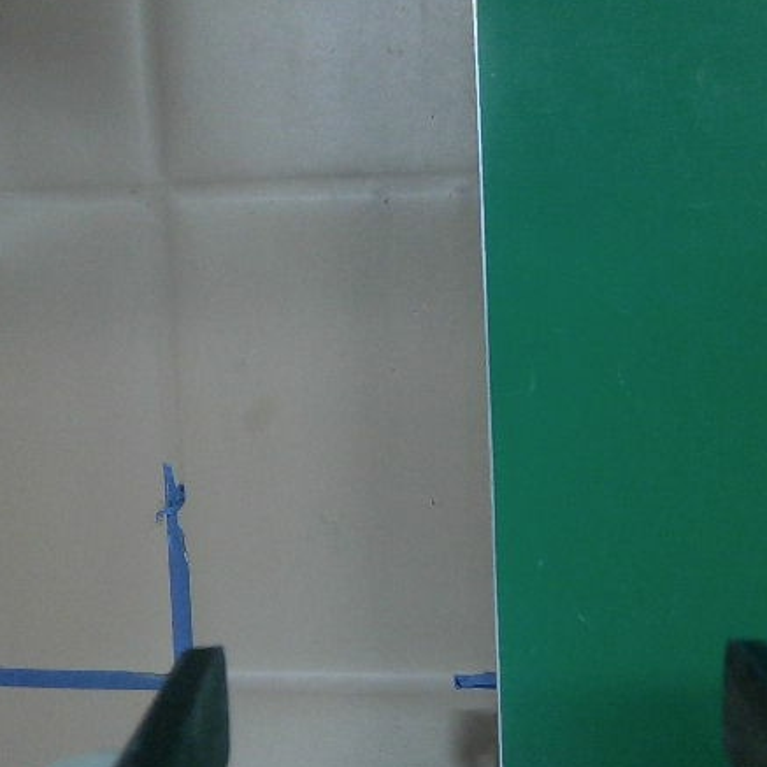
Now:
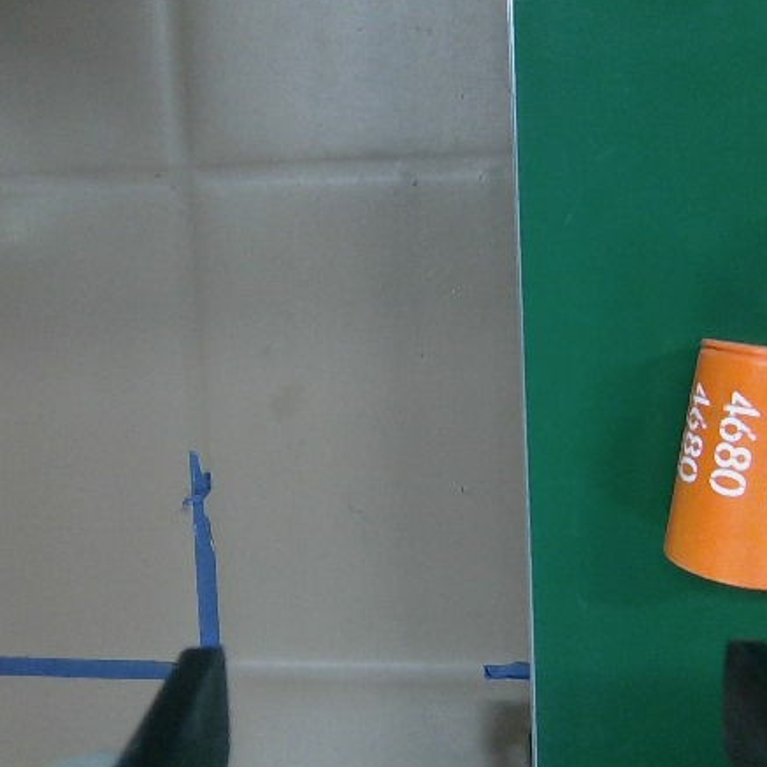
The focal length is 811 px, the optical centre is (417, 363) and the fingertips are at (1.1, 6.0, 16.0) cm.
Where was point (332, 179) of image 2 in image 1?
[305, 197]
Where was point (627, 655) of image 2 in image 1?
[591, 664]
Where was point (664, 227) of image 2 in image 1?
[622, 253]
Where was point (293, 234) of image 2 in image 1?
[267, 250]
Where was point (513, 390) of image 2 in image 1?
[480, 406]
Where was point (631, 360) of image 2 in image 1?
[590, 380]
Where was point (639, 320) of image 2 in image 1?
[599, 342]
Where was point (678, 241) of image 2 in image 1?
[636, 266]
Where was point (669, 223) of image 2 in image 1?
[627, 249]
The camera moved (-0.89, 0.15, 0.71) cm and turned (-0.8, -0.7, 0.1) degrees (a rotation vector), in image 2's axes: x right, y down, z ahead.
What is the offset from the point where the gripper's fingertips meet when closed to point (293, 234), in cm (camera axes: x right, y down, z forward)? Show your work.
Same point in image 1: (267, 250)
Lens distortion: small
Corrected for the turn = (267, 250) rotated by (0.8, 0.7, -0.1) degrees = (277, 239)
Disparity in x = 277 - 293 = -16 px
Pixels from centre = 277 - 417 = -140 px
Depth = (focal length · move right - pixels from centre · move ahead) / disparity = (811 · (-0.89) - (-140) · 0.71) / (-16) = (-721.79 - (-99.4)) / (-16) = -622.39 / (-16) = 38.9 cm
Right of the camera = (x - centre x) · depth / focal length = (293 - 417) · 38.9 / 811 = -5.9 cm
Down from the camera = (y - centre y) · depth / focal length = (234 - 363) · 38.9 / 811 = -6.2 cm
From the fingertips = (right, down, depth) - fingertips = (-5.9, -6.2, 38.9) - (1.1, 6.0, 16.0) = (-7.0, -12.2, 22.9) cm
Between the fingers? no
